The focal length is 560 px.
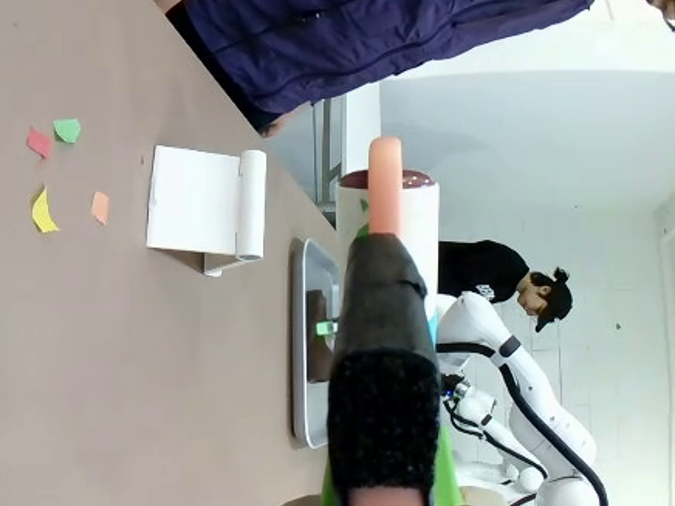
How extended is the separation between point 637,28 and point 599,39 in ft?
0.68

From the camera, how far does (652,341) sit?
378.0cm

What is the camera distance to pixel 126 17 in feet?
1.54

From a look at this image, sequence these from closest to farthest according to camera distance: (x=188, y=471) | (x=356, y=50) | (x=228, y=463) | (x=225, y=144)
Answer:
(x=188, y=471), (x=228, y=463), (x=225, y=144), (x=356, y=50)

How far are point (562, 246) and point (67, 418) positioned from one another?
4.26 m

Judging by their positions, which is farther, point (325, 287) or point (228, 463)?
point (325, 287)

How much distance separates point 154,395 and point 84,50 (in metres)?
0.31

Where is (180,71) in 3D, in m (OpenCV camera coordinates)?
(-0.171, -0.199, 0.574)

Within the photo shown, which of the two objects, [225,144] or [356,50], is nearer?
[225,144]

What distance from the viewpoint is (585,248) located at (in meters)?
4.10

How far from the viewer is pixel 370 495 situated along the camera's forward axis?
0.09 meters

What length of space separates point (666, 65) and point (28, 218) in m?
3.18

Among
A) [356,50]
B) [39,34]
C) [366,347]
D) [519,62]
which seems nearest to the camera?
[366,347]

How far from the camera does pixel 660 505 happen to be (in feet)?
11.17

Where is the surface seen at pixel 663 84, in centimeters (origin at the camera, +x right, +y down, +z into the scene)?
(188.5, -105.0, 282.0)

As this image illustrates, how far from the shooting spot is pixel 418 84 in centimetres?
319.6

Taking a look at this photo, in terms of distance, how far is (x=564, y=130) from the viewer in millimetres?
3379

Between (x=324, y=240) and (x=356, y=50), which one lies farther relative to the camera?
(x=324, y=240)

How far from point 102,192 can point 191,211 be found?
102 millimetres

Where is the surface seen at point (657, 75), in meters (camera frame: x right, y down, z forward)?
(1.819, -1.087, 2.782)

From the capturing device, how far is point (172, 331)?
0.54m

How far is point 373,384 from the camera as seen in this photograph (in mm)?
90

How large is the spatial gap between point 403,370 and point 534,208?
4.48m
